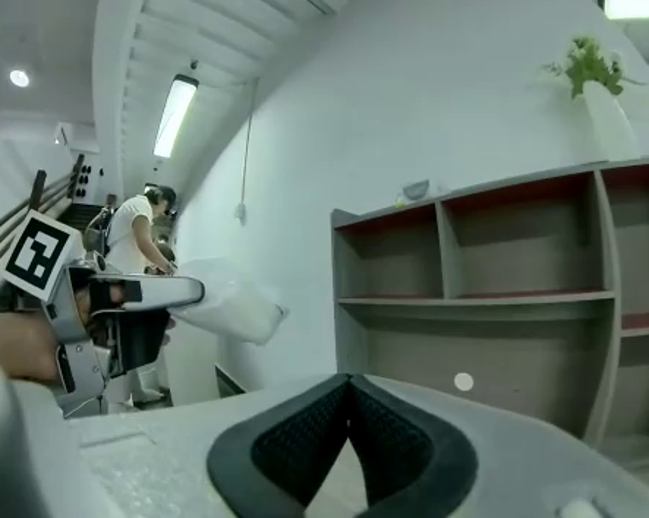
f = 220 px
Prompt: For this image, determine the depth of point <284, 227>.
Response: Approximately 41.5 in.

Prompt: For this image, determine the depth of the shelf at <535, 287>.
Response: Approximately 13.8 in.

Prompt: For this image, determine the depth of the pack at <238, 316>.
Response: Approximately 9.0 in.

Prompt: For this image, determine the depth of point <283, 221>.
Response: Approximately 42.0 in.

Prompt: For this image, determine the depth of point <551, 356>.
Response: Approximately 12.0 in.

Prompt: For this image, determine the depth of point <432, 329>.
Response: Approximately 20.5 in.

